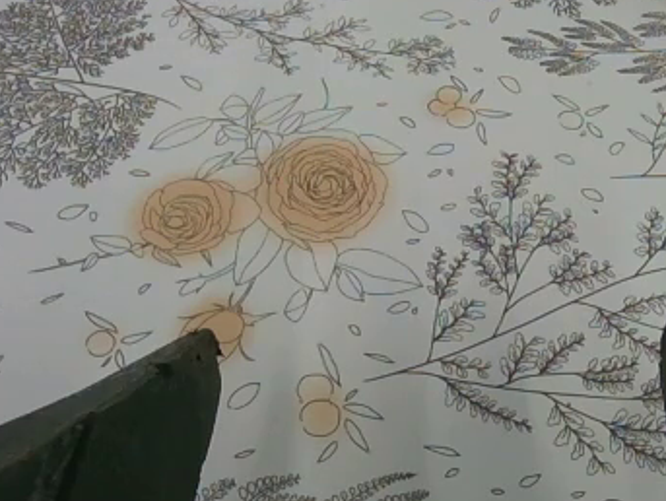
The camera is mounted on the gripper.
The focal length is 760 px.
lens-to-surface at [167, 136] distance:
9.8 inches
the surface at [133, 2] to the surface at [362, 375] dist:
6.3 inches
distance camera to the surface at [133, 2]:
11.0 inches
the surface at [103, 100] depth from viewpoint:
10.2 inches
the surface at [37, 286] depth value:
9.0 inches
